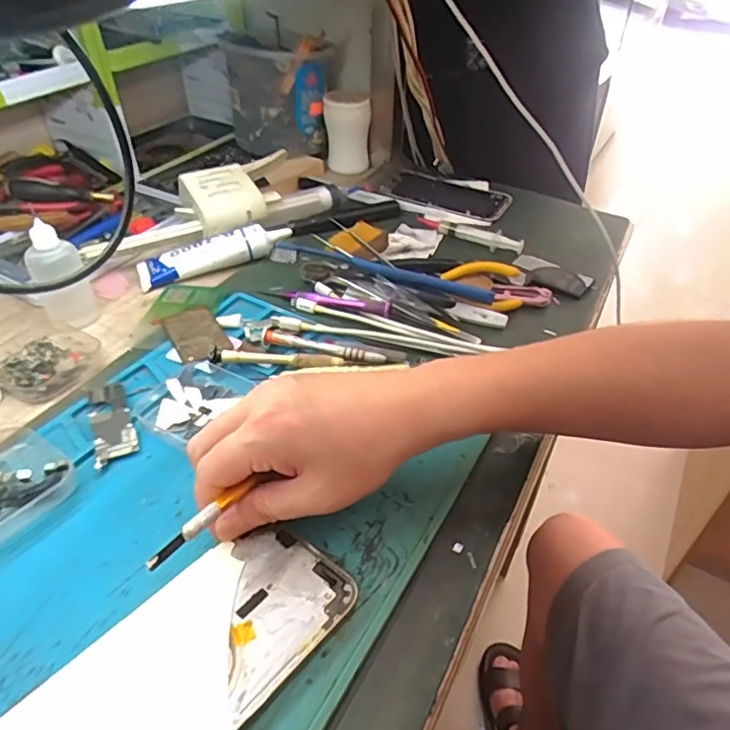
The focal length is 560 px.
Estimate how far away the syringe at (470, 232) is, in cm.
58.2
